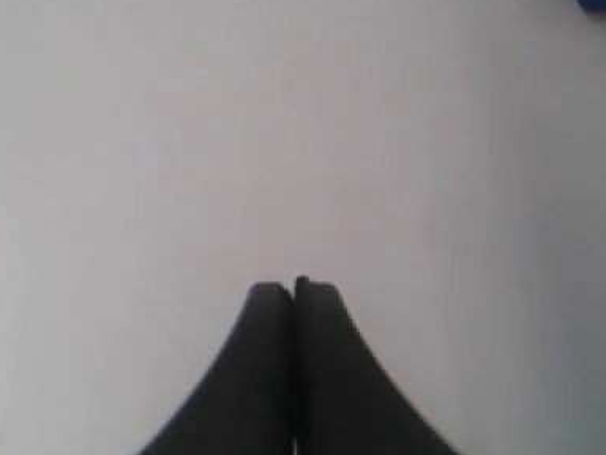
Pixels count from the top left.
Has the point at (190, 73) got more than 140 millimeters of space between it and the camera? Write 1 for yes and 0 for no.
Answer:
1
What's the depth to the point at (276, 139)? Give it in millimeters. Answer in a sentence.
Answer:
The range from the camera to the point at (276, 139) is 313 millimeters.
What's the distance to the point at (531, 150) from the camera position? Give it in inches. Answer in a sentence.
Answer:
From where the picture was taken, the point at (531, 150) is about 12.7 inches away.
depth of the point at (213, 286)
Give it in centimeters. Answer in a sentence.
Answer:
The point at (213, 286) lies at roughly 30.1 centimeters from the camera.
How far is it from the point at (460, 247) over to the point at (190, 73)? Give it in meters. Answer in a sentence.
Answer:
distance from the point at (460, 247) to the point at (190, 73) is roughly 0.130 meters
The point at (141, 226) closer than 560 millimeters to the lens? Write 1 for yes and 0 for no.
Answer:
1
